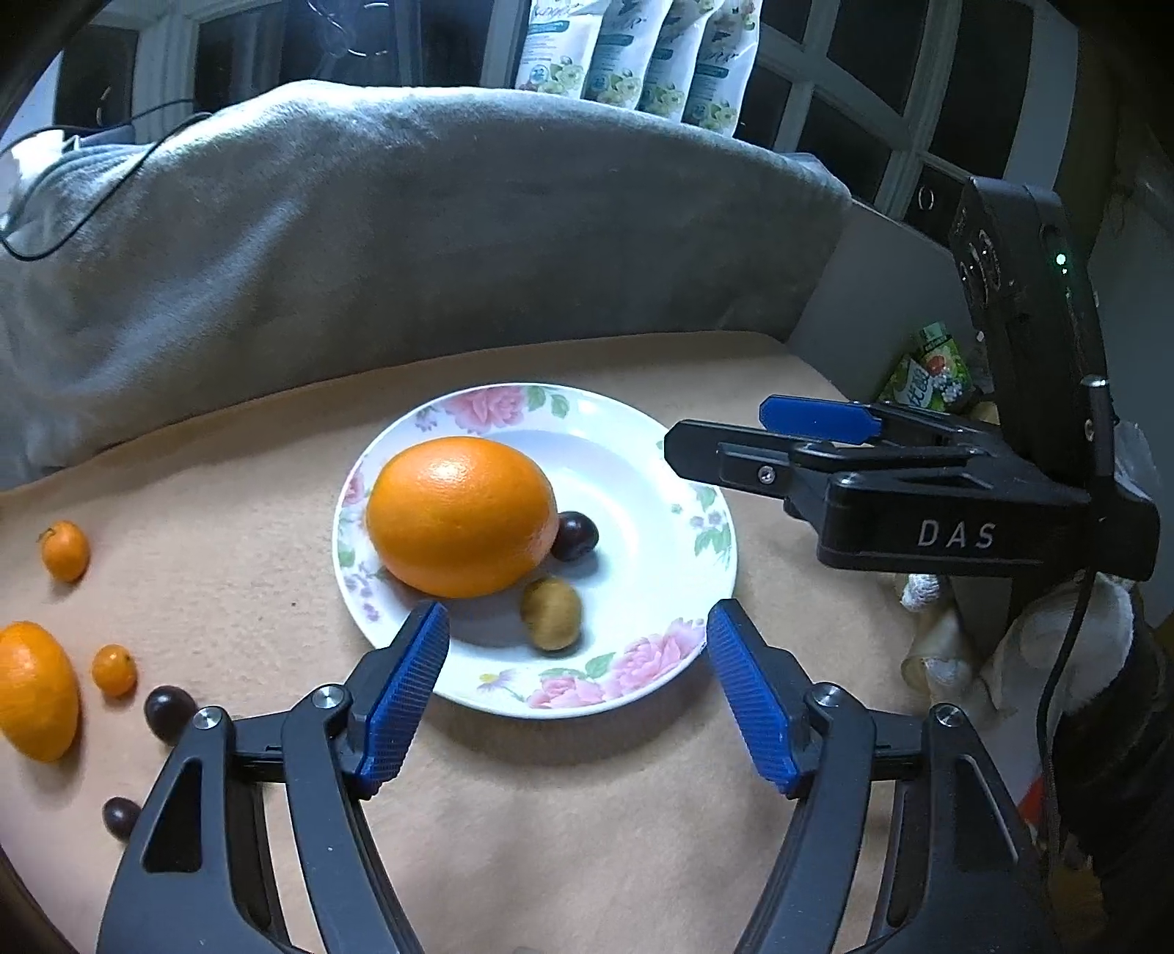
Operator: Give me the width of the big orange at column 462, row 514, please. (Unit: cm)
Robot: 7.3 centimetres
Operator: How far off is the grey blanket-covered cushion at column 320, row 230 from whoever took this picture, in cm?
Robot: 17.3 centimetres
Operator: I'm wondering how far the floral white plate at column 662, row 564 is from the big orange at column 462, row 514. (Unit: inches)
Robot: 3.9 inches
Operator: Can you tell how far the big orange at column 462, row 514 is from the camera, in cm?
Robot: 15.1 centimetres
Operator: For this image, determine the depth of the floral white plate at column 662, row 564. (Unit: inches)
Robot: 8.0 inches
